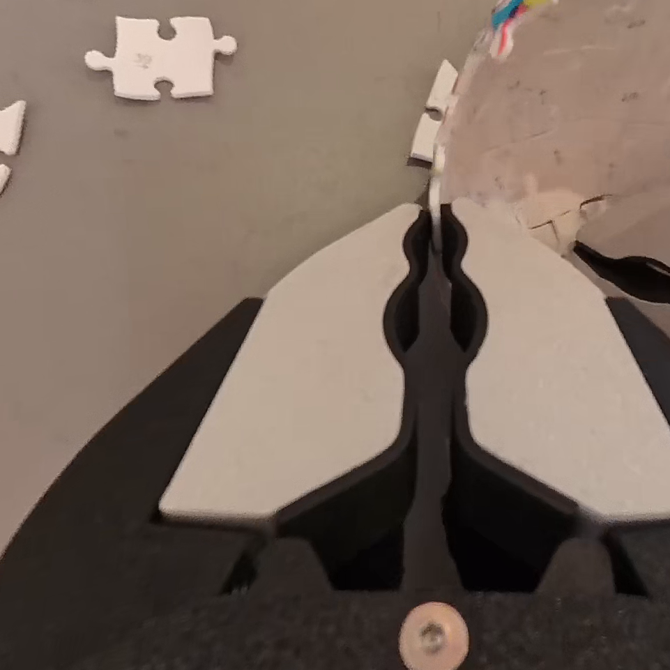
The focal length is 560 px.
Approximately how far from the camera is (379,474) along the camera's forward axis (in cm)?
7.1

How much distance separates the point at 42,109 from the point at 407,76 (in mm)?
111

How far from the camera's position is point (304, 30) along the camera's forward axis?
0.601 feet

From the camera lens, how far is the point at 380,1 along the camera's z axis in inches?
7.39

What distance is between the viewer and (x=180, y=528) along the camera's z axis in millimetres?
70

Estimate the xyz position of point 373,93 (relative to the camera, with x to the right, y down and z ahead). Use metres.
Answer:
(0.014, -0.084, 0.183)

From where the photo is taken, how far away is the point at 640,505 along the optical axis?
0.062m

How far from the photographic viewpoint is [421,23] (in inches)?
7.42

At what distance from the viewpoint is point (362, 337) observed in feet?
0.291

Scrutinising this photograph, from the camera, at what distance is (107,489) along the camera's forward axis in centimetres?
7.5

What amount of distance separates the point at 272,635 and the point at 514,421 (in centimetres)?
3.6

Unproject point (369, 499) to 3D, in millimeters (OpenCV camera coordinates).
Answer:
(5, 19, 73)

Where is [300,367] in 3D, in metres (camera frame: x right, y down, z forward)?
(-0.004, 0.004, 0.086)

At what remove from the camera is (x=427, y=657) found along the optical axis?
0.185 feet
